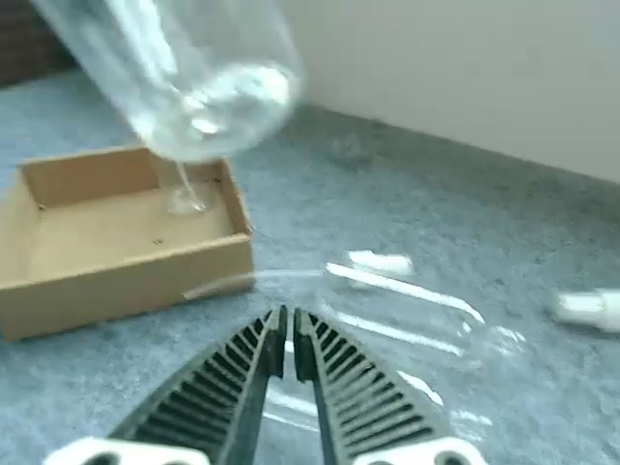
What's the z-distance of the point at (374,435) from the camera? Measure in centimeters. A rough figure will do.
8 cm
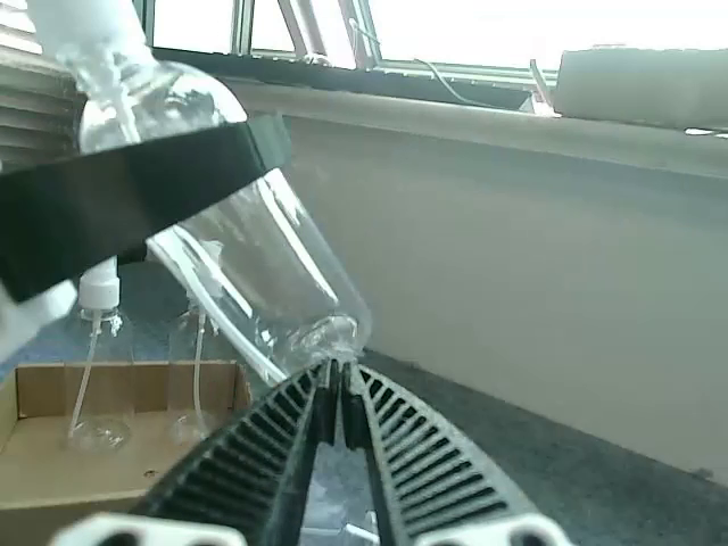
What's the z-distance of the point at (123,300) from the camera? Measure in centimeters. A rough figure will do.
60 cm
